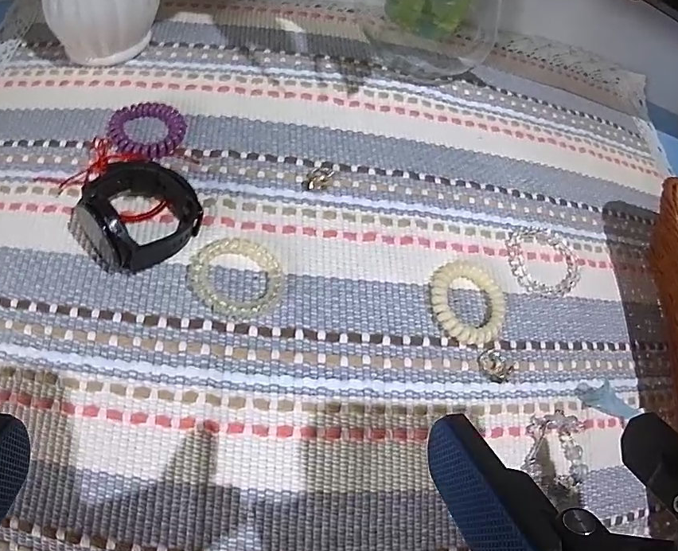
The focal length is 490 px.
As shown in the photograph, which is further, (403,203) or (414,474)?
(403,203)

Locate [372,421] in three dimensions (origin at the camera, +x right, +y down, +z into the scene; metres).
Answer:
(0.020, 0.079, 0.260)

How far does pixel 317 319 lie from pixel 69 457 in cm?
15.6

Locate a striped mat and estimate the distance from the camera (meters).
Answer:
[243, 480], 0.230 meters

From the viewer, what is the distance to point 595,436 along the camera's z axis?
291 mm

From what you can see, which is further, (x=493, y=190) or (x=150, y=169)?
(x=493, y=190)

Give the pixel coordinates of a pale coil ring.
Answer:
(235, 275)

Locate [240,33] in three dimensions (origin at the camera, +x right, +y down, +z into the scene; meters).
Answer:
(-0.079, -0.214, 0.391)

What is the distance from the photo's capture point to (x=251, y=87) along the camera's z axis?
1.180ft

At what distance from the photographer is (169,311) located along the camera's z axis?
26.1cm

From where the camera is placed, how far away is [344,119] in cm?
36.5

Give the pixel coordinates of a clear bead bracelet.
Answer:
(544, 261)

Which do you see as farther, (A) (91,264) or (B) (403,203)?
(B) (403,203)

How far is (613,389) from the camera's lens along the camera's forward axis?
31.1 centimetres

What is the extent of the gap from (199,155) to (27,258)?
134mm

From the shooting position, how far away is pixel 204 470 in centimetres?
22.7

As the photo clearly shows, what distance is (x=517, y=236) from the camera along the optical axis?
351 millimetres

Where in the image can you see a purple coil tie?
(146, 128)

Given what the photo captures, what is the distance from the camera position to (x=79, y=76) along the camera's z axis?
0.33 m

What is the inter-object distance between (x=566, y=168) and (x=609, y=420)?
22.1 cm

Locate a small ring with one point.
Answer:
[494, 365]

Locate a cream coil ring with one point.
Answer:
(469,300)

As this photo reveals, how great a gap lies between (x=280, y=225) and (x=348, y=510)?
0.570 ft
